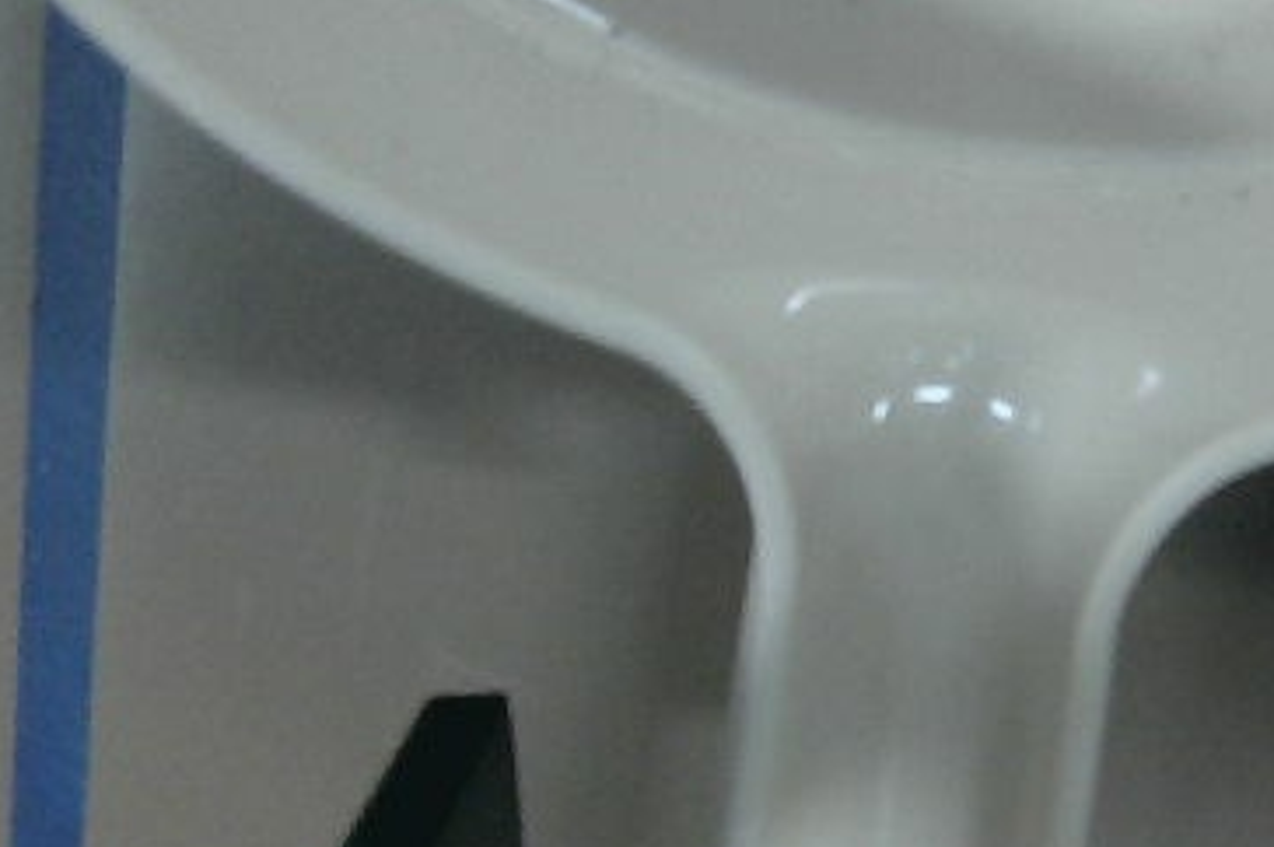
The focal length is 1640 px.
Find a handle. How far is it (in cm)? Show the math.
Location: (939, 582)
Edges: (737, 762), (1085, 801)
Size in the image = sqrt((1085 - 737)^2 + (801 - 762)^2) = 350 px
Physical size: about 3.5 cm
Distance = focal length * physical size / size in the image = 1640 * 3.5 / 350 = 16.4 cm
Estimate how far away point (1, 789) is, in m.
0.217
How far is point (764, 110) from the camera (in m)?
0.181
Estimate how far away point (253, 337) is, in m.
0.201
